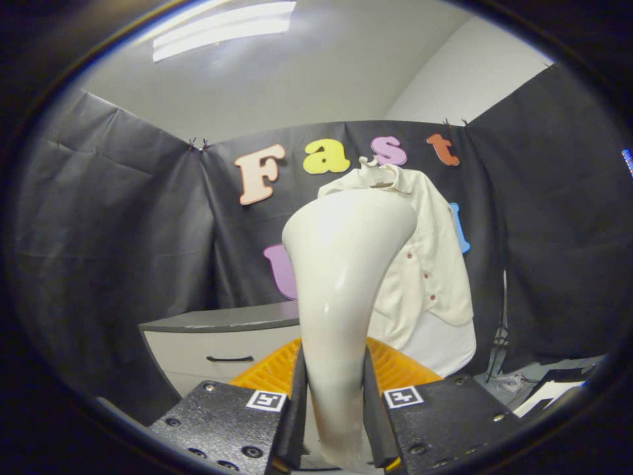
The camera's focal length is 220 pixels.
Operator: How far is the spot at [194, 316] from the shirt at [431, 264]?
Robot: 718 mm
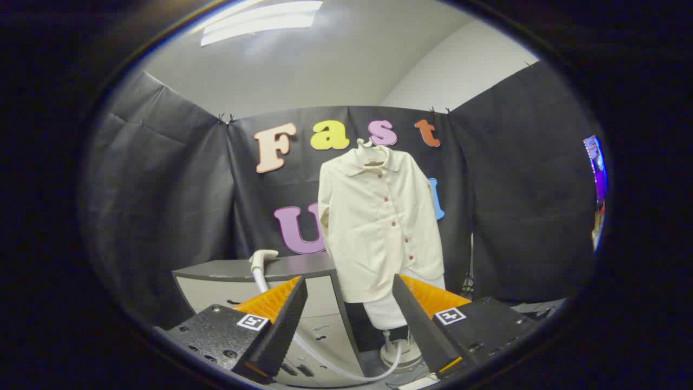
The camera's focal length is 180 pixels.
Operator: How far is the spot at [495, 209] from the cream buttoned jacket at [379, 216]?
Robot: 877 mm
